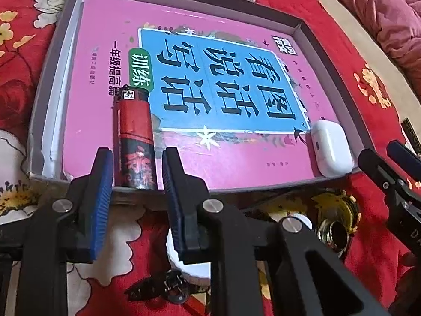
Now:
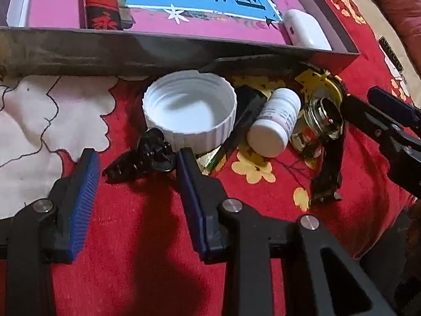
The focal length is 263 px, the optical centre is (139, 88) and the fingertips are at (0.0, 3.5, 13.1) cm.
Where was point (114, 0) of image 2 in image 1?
[149, 126]
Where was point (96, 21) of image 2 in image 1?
[130, 158]
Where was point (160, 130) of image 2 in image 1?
[179, 271]
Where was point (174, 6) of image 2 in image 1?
[207, 128]
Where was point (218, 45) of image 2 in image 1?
[244, 195]
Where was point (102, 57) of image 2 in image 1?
[133, 199]
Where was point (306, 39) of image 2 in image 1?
[329, 157]
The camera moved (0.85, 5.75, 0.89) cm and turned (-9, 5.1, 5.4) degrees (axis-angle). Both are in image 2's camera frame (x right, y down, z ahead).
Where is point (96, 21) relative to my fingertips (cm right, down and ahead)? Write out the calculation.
Match in image 1: (130, 158)
Lens distortion: small
With the camera's turn undone = (130, 158) rotated by (9, -5.1, -5.4) degrees = (112, 117)
Disparity in y = 117 - 21 = 96 px
Pixels from centre = 117 - 88 = 29 px
Depth = (focal length * move down - pixels from centre * move ahead) / disparity = (263 * 5.75 - 29 * 0.89) / 96 = (1512.25 - 25.81) / 96 = 1486.44 / 96 = 15.5 cm
Right of the camera = (x - centre x) * depth / focal length = (96 - 139) * 15.5 / 263 = -2.5 cm
Down from the camera = (y - centre y) * depth / focal length = (21 - 88) * 15.5 / 263 = -3.9 cm
From the fingertips = (right, down, depth) - fingertips = (-2.5, -3.9, 15.5) - (0.0, 3.5, 13.1) = (-2.5, -7.4, 2.4) cm
Would closing now pinch that exact spot? no
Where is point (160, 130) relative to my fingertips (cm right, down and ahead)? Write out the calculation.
Match in image 1: (179, 271)
Lens distortion: too large to triangulate
Depth: about 12.4 cm
Right of the camera = (x - centre x) * depth / focal length = (160 - 139) * 12.4 / 263 = 1.0 cm
Down from the camera = (y - centre y) * depth / focal length = (130 - 88) * 12.4 / 263 = 2.0 cm
From the fingertips = (right, down, depth) - fingertips = (1.0, 2.0, 12.4) - (0.0, 3.5, 13.1) = (1.0, -1.5, -0.7) cm
Would closing now pinch that exact spot? maybe
